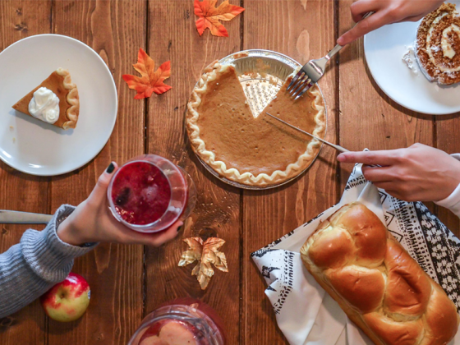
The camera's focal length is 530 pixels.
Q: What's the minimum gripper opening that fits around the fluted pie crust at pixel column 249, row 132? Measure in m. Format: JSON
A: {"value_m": 0.223}
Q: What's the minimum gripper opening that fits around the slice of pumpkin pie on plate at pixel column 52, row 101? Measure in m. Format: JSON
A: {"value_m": 0.083}
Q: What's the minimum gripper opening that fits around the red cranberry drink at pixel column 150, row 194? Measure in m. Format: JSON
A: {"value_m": 0.104}
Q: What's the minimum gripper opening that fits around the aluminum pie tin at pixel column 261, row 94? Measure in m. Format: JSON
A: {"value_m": 0.234}
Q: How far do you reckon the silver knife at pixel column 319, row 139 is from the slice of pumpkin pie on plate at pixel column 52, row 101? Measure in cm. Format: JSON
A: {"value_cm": 43.1}
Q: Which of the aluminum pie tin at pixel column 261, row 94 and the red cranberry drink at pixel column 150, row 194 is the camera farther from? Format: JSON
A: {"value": "aluminum pie tin"}
